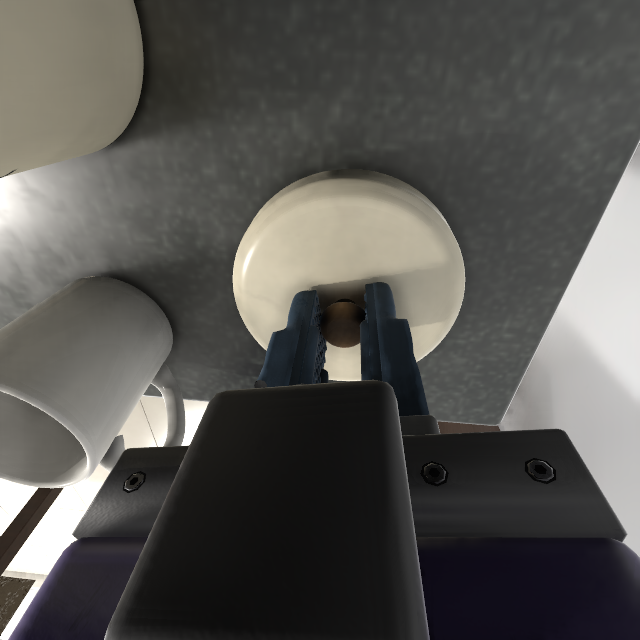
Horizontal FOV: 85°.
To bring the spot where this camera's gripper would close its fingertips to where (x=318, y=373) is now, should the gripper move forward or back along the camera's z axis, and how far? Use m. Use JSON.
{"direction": "back", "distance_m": 0.025}

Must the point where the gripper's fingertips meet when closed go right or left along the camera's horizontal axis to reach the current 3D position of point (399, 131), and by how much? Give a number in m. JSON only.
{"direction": "right", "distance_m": 0.026}

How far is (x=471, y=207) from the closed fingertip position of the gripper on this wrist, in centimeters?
8.8

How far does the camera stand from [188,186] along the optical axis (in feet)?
0.603

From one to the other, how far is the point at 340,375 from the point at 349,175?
0.101 metres

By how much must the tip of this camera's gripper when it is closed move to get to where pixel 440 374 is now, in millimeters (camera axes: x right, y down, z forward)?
(73, 41, 85)

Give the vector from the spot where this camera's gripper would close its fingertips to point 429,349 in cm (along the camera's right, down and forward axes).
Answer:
(4.4, 1.8, 1.8)

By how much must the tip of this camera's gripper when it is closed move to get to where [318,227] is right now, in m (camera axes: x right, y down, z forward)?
(-0.012, -0.034, -0.016)

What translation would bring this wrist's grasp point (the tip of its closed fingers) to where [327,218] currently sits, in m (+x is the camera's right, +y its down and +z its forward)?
(-0.008, -0.038, -0.018)

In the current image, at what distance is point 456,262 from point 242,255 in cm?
9.3

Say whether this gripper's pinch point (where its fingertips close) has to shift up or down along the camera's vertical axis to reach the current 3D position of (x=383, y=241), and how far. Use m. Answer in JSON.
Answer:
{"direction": "up", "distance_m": 0.029}

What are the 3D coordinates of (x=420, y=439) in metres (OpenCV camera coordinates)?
(0.020, 0.024, 0.070)

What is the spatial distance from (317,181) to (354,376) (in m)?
0.101

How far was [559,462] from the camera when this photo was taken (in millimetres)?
61

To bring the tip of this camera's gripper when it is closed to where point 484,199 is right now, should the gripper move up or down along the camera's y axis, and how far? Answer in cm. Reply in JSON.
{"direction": "up", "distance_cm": 5.8}

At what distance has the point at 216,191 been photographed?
0.604ft

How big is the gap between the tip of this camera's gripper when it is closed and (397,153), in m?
0.081

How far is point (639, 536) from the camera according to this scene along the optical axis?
1.995 ft

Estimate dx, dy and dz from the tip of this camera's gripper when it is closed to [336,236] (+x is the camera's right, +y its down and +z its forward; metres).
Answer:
(-0.005, -0.031, -0.015)

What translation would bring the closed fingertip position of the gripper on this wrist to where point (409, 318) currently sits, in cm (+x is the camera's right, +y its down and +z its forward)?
(3.0, 0.3, 0.4)
